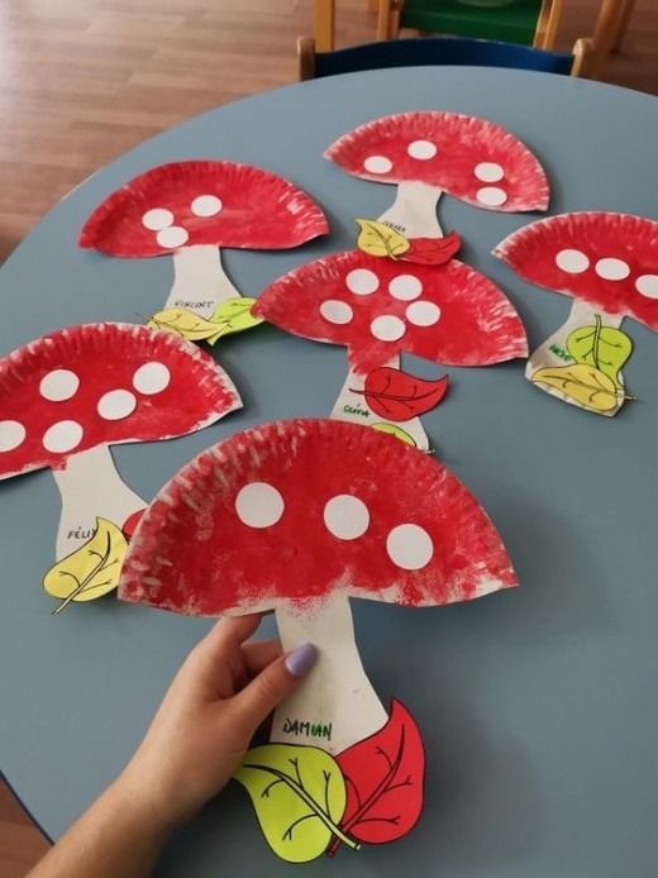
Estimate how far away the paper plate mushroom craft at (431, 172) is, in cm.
99.5
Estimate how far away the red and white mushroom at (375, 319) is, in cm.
83.1
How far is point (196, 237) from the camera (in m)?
0.919
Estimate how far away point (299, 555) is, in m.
0.644
